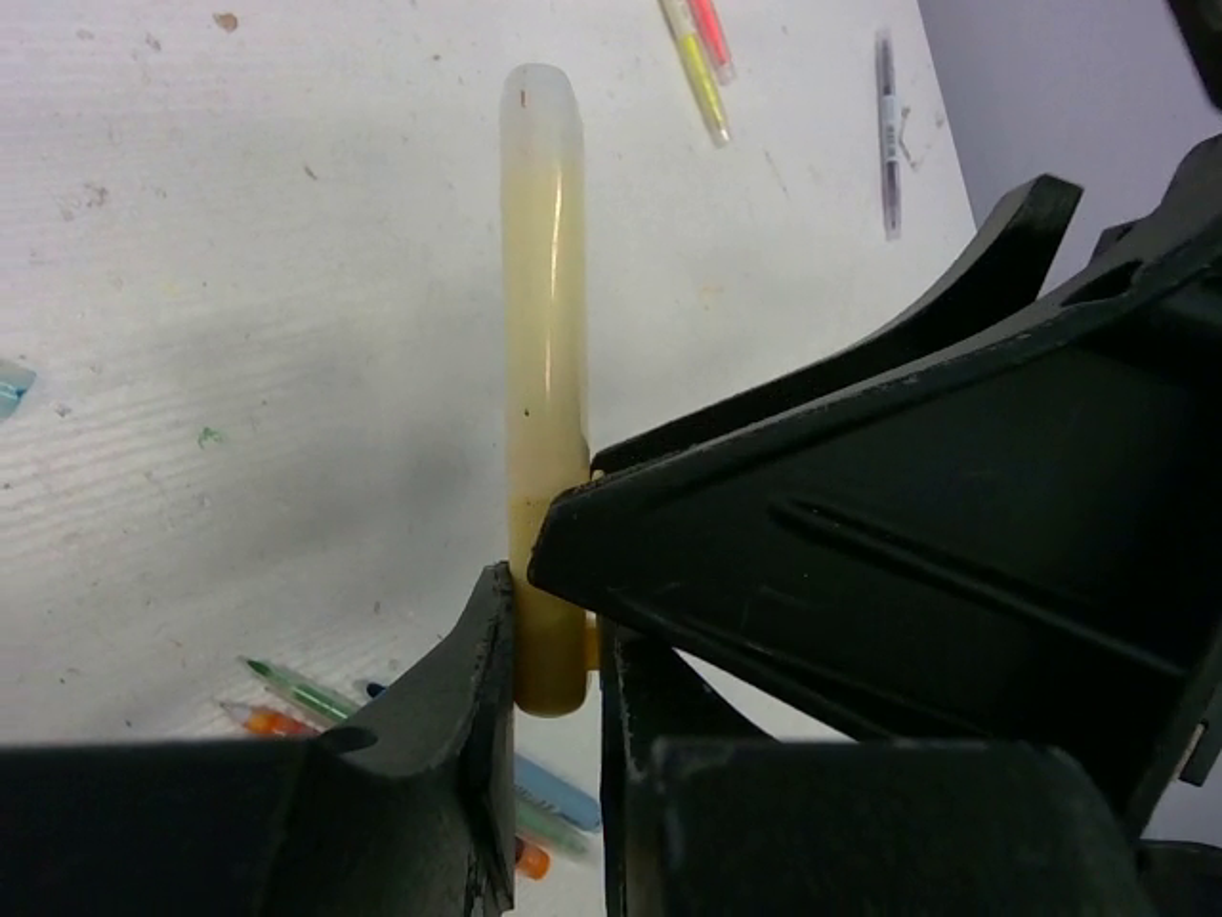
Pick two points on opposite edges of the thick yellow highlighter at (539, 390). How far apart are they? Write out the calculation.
Actual size ≈ 1.4 cm
Endpoints: (506, 391), (585, 389)
Apparent size = sqrt((585 - 506)^2 + (391 - 389)^2) = 79 px
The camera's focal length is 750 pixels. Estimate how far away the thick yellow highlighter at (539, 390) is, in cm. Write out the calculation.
Distance from the camera = focal length * actual size / apparent size = 750 * 1.4 / 79 = 13.3 cm
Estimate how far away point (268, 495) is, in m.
0.212
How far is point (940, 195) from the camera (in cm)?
54.8
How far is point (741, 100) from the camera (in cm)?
39.2
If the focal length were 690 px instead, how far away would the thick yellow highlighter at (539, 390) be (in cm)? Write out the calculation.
Distance from the camera = focal length * actual size / apparent size = 690 * 1.4 / 79 = 12.2 cm
